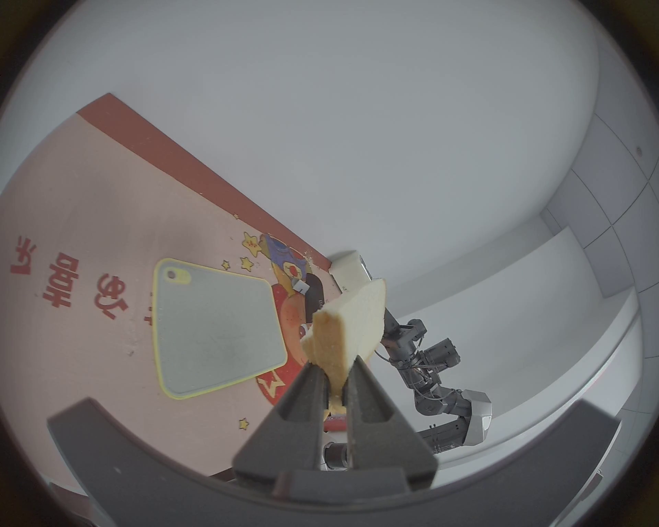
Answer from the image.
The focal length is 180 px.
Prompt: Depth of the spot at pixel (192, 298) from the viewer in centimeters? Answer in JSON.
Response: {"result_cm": 23.1}

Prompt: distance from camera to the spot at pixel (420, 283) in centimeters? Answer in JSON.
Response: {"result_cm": 144.7}

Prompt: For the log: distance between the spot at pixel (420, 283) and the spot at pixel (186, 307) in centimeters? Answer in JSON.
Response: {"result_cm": 159.1}

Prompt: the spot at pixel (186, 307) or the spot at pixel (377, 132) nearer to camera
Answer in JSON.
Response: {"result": "spot at pixel (186, 307)"}

